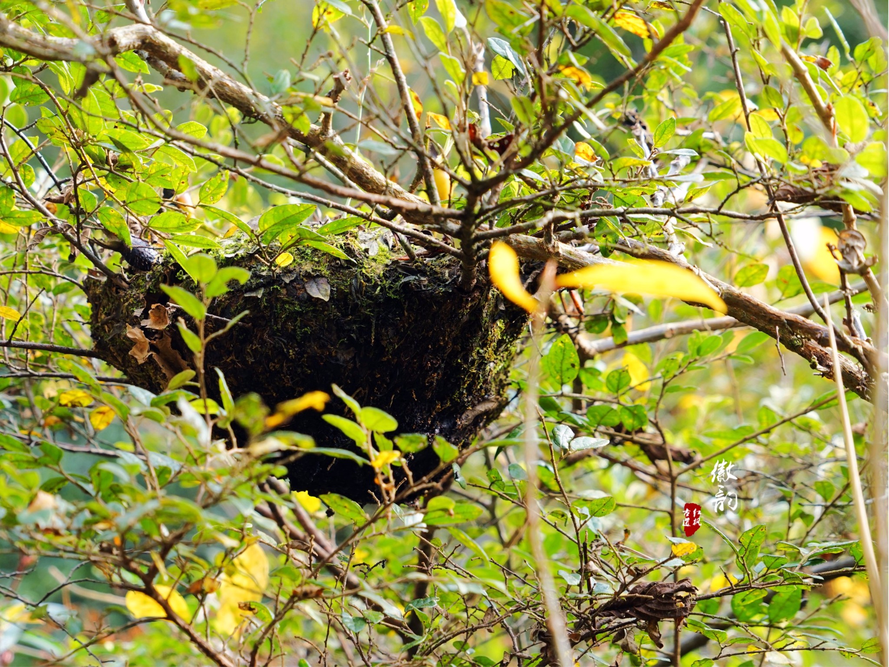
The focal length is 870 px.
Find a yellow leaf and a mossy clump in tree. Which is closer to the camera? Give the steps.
Yellow leaf: pixel (644, 281), depth ≈ 39.7 cm
Mossy clump in tree: pixel (332, 342), depth ≈ 53.3 cm
Comparison: 39.7 < 53.3
Closer to the camera: yellow leaf
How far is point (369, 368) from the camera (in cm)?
54.6
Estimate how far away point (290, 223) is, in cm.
50.3
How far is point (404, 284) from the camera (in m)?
0.534
